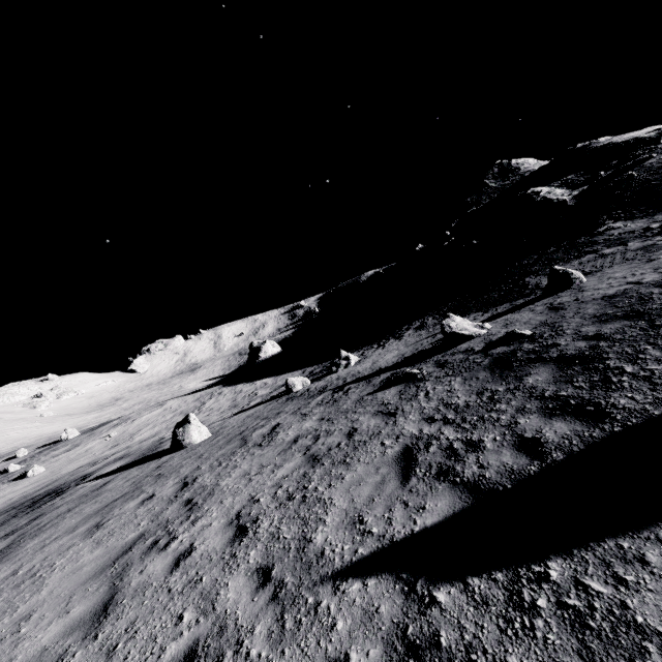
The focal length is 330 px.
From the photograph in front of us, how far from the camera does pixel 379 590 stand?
11.6 feet

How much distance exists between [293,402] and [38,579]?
9117mm

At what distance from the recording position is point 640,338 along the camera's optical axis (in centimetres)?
629

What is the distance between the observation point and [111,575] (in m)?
5.84

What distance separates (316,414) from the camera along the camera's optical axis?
1098 cm

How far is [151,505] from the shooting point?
8336mm

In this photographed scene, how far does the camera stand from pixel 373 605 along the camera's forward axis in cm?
340

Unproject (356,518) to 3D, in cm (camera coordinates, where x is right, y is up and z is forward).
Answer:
(37, -273, 480)

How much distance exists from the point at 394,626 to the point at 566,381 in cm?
507

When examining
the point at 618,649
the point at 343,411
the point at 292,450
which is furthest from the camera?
the point at 343,411

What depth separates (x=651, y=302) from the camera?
7562mm

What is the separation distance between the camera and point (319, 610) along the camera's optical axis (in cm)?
360

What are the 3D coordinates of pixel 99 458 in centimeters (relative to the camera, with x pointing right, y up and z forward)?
(-1530, -845, 2191)

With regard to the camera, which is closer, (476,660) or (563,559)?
(476,660)

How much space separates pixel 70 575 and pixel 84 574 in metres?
0.40

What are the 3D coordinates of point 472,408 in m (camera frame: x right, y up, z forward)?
(2.86, -1.56, 6.70)

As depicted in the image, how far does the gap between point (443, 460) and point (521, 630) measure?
106 inches

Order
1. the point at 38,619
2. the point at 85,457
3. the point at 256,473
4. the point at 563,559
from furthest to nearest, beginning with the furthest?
the point at 85,457, the point at 256,473, the point at 38,619, the point at 563,559

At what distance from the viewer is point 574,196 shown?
3023 cm

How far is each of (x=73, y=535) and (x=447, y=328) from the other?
12814 mm

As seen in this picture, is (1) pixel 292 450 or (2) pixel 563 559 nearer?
(2) pixel 563 559

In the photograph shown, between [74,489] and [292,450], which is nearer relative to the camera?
[292,450]

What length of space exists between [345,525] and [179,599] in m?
2.48
